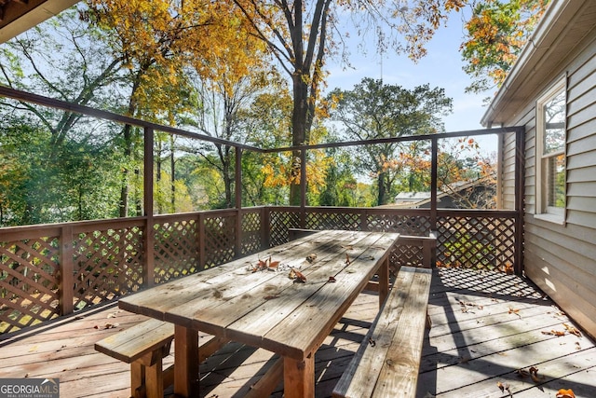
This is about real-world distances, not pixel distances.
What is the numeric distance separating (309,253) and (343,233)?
115cm

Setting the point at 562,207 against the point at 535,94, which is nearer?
the point at 562,207

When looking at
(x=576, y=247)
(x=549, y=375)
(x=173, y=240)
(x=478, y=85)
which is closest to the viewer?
(x=549, y=375)

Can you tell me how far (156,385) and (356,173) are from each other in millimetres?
16239

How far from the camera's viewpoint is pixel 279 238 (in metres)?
5.82

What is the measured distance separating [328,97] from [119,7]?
33.1ft

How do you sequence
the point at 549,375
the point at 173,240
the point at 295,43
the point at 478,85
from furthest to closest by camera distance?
the point at 478,85
the point at 295,43
the point at 173,240
the point at 549,375

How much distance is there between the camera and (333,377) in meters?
1.83

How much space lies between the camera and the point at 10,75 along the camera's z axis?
7883 millimetres

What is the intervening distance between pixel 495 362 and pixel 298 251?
62.7 inches

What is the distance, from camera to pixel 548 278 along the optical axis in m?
3.21

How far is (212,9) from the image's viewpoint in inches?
297

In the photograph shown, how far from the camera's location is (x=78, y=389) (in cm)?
169

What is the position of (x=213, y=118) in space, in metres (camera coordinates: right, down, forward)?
(-3.84, -3.65, 12.84)

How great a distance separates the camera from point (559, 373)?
6.05 feet

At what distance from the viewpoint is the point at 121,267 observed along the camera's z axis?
129 inches

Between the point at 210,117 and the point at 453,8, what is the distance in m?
9.93

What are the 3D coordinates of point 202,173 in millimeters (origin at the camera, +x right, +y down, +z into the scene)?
(-5198, -1369, 15352)

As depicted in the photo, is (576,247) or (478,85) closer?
(576,247)

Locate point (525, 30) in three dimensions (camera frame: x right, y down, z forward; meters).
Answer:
(6.04, -4.47, 7.48)

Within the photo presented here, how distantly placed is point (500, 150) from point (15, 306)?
7.17 m

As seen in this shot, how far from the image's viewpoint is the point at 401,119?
49.4ft
